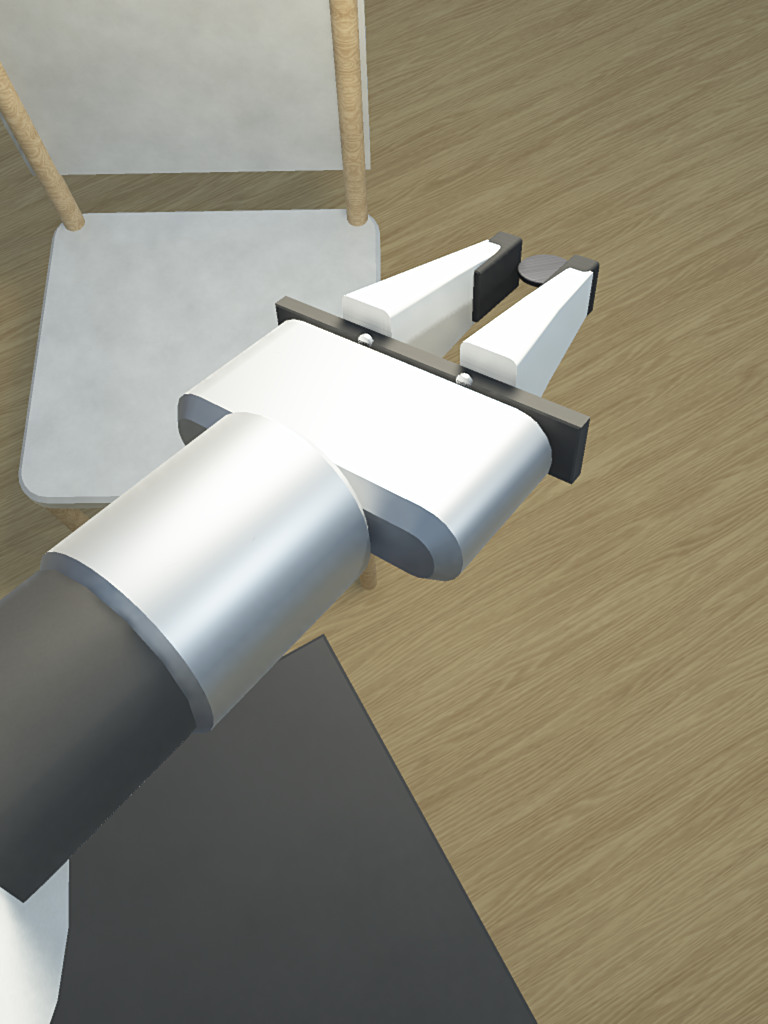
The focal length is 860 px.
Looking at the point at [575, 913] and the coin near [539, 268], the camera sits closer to the coin near [539, 268].
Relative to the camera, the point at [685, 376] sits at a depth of 62.3 in.
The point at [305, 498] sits 7.6 in from the camera.
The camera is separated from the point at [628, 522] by 58.6 in.
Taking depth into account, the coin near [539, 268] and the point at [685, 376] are 54.9 in apart.
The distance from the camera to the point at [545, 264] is 11.5 in.
